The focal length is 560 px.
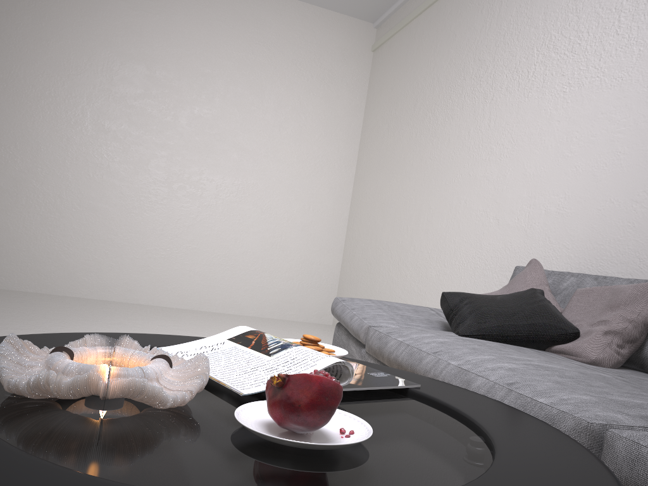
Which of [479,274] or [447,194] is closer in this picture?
[479,274]

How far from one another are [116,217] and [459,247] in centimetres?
318

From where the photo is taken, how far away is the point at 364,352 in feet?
6.71

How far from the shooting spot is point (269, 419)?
0.70m

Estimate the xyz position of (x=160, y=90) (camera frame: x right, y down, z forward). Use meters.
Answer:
(-1.74, -1.43, 5.24)

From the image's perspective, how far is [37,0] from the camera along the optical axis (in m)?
4.88

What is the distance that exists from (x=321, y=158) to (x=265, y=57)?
1.13 meters

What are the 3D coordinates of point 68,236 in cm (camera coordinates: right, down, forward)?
(-247, -6, 499)

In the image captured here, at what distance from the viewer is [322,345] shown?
117 cm

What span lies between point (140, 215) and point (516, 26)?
359 centimetres

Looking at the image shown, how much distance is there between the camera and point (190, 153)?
5337 mm

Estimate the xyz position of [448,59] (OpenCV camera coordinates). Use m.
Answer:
(0.78, -1.41, 4.29)

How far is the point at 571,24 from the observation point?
3.01m

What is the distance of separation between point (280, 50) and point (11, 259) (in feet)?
10.3

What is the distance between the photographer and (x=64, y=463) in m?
0.49

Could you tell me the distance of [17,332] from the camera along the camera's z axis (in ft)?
10.3

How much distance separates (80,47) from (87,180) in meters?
1.18

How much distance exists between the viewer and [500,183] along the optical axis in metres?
3.41

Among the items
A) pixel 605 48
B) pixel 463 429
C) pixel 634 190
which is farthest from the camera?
pixel 605 48

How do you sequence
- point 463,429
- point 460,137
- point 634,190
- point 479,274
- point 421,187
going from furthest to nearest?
point 421,187
point 460,137
point 479,274
point 634,190
point 463,429

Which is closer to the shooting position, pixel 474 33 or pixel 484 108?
pixel 484 108

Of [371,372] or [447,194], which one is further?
[447,194]

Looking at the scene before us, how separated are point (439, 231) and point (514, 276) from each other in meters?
1.40
